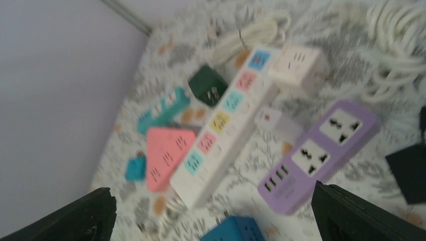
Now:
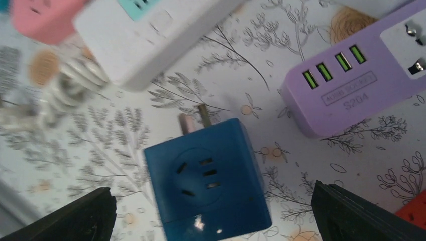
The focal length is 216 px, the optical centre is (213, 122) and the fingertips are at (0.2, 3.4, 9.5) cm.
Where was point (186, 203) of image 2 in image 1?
out of view
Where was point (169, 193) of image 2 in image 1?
out of view
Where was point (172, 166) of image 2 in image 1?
out of view
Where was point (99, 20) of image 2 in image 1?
[179, 179]
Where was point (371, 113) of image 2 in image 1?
[297, 198]
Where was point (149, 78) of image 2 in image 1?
[205, 200]
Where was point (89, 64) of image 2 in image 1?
[178, 200]
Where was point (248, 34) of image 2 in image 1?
[246, 166]
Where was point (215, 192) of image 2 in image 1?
out of view
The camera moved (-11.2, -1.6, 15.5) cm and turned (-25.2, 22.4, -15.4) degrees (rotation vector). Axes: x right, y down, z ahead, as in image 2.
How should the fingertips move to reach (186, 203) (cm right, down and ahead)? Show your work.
Same point in image 1: out of view, so can't triangulate
Estimated depth ≈ 11.5 cm
Right of the camera = (x - centre x) * depth / focal length = (186 - 213) * 11.5 / 216 = -1.4 cm
Down from the camera = (y - centre y) * depth / focal length = (203 - 122) * 11.5 / 216 = 4.3 cm
From the fingertips = (right, down, depth) - fingertips = (-1.4, 4.3, 11.5) - (0.2, 3.4, 9.5) = (-1.6, 0.9, 2.0) cm
Between the fingers? maybe
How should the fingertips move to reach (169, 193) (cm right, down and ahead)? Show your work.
Same point in image 1: out of view, so can't triangulate
Estimated depth ≈ 11.7 cm
Right of the camera = (x - centre x) * depth / focal length = (169 - 213) * 11.7 / 216 = -2.4 cm
Down from the camera = (y - centre y) * depth / focal length = (193 - 122) * 11.7 / 216 = 3.8 cm
From the fingertips = (right, down, depth) - fingertips = (-2.4, 3.8, 11.7) - (0.2, 3.4, 9.5) = (-2.6, 0.4, 2.2) cm
Between the fingers? no
